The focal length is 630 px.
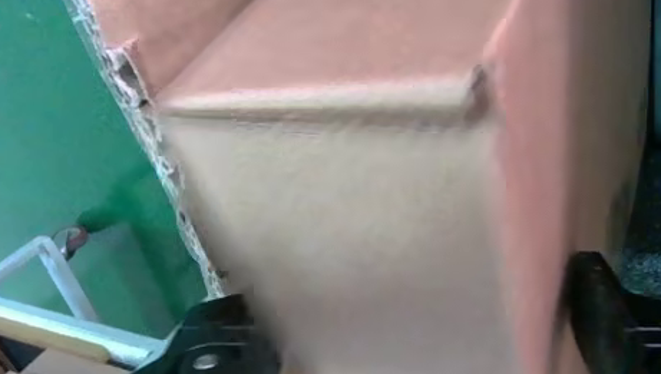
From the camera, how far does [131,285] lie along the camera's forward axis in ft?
6.630

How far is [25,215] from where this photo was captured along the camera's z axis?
6.919 feet

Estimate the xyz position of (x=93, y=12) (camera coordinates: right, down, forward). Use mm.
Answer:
(-39, -29, 110)

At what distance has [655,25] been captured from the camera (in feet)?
0.955

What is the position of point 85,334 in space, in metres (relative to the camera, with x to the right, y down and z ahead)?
(-0.522, 0.318, 1.349)

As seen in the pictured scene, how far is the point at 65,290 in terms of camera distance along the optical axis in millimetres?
1862

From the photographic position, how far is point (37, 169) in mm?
1896

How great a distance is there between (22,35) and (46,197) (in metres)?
0.580

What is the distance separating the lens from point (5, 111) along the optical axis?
1.795 meters

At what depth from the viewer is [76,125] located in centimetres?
167.8

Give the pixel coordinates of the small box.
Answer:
(389, 191)

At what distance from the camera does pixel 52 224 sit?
2.062 m
